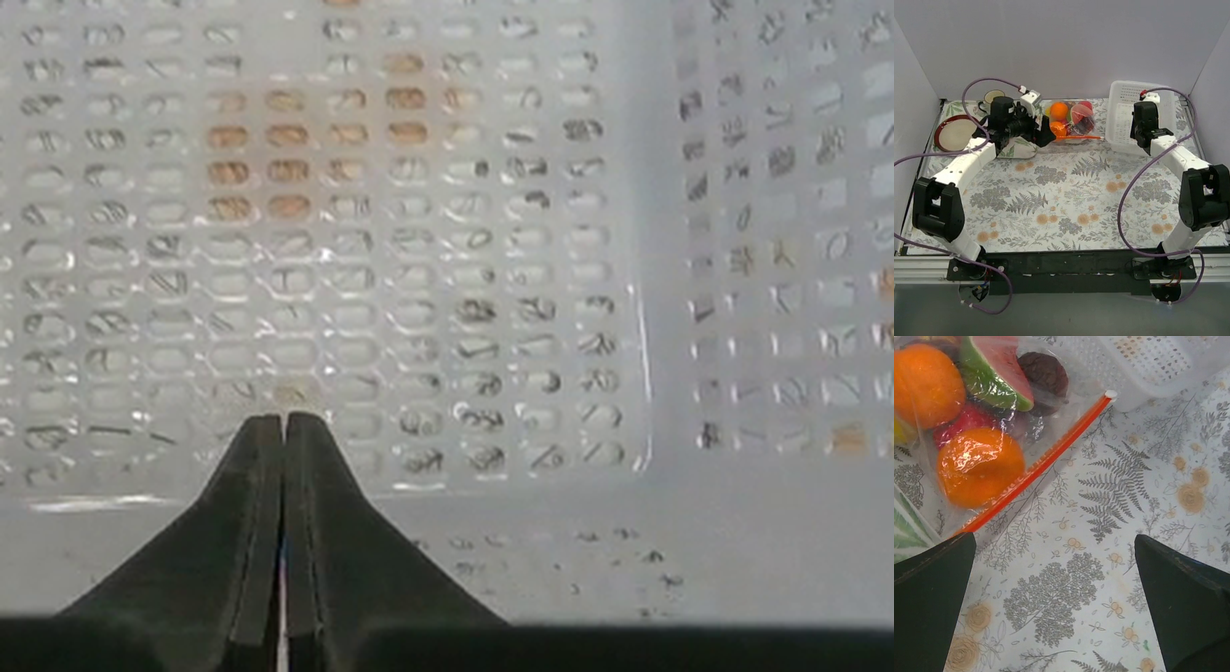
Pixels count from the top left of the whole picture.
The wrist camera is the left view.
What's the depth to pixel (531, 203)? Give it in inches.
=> Depth: 11.4 inches.
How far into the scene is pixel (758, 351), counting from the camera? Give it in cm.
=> I'd say 26.3 centimetres.
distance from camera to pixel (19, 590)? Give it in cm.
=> Looks like 22.9 centimetres.
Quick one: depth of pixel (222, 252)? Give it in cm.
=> Close to 27.3 centimetres.
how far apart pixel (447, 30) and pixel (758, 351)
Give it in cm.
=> They're about 11.8 centimetres apart.
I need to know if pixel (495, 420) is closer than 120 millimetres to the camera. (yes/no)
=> No.
